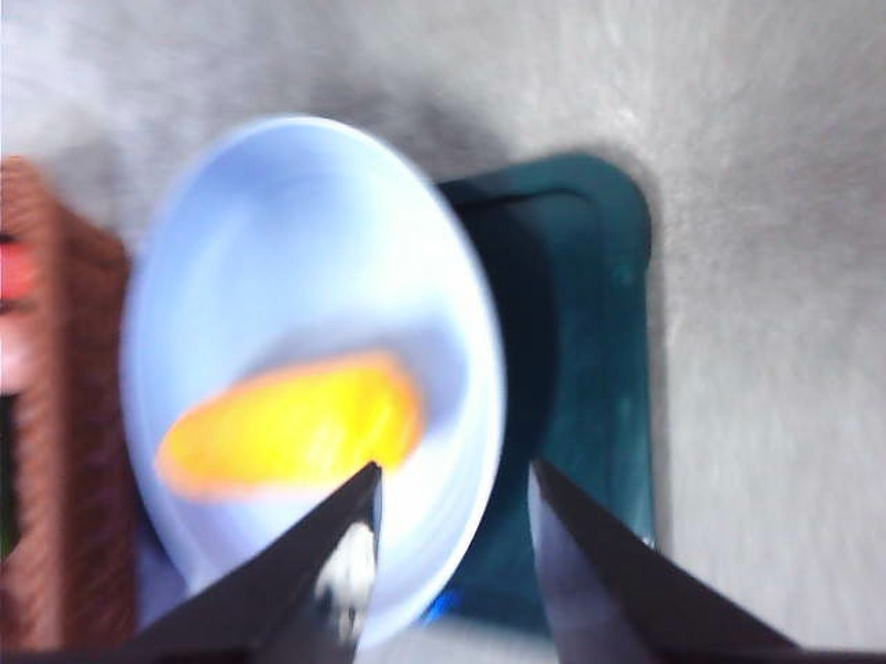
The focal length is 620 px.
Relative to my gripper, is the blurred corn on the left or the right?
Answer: Looks like left.
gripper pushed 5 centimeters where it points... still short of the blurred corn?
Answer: yes
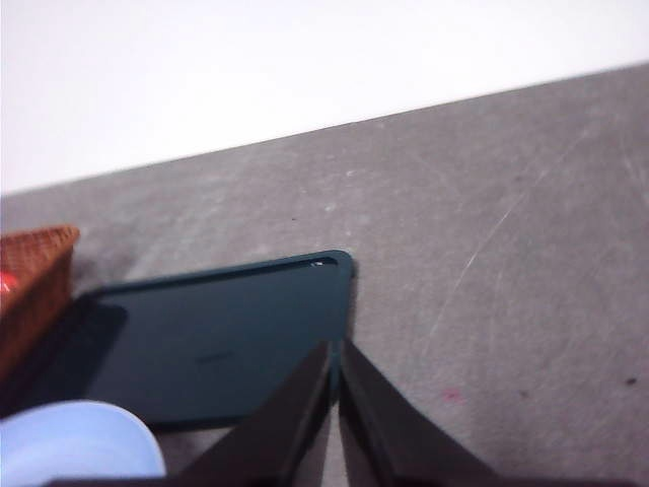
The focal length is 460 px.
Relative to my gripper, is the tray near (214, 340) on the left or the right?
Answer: Looks like left.
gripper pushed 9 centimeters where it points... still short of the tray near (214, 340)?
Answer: yes
